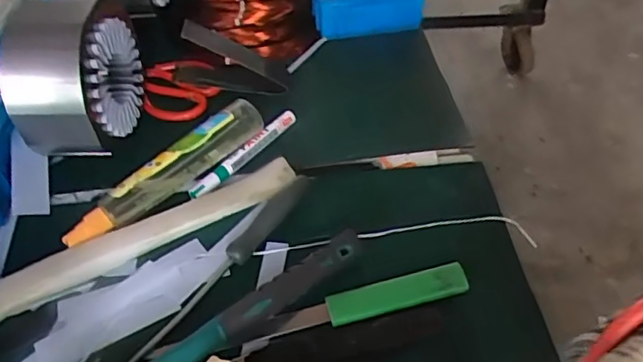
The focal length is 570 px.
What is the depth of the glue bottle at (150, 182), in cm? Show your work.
Edge pixels: (67, 246), (257, 109)
True size across the view: about 22.5 cm
Size in pixels = sqrt((257 - 67)^2 + (246 - 109)^2) = 234 px
Distance from the camera = focal length * true size / size in pixels = 570 * 22.5 / 234 = 54.8 cm
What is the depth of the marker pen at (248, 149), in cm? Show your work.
Edge pixels: (191, 197), (294, 114)
True size across the view: about 13.4 cm
Size in pixels = sqrt((294 - 191)^2 + (197 - 114)^2) = 132 px
Distance from the camera = focal length * true size / size in pixels = 570 * 13.4 / 132 = 57.9 cm
